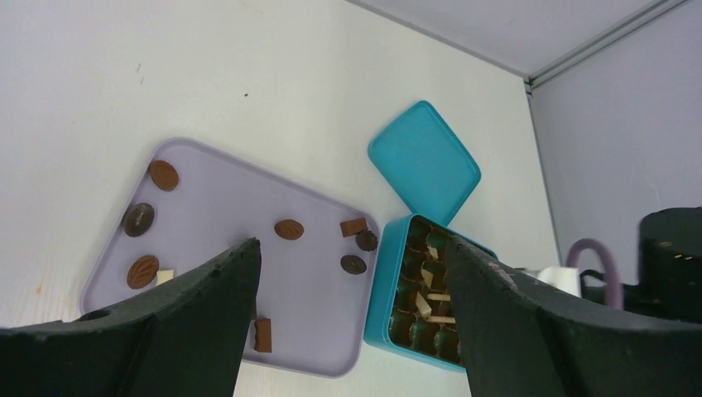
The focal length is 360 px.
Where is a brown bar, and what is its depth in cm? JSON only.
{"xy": [262, 324], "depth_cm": 39.2}
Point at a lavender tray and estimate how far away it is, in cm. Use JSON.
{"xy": [225, 206], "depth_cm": 42.4}
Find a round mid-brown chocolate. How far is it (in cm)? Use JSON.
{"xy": [145, 268], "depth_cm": 35.5}
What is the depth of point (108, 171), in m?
0.38
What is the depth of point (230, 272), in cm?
11.0
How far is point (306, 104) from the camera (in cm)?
52.5
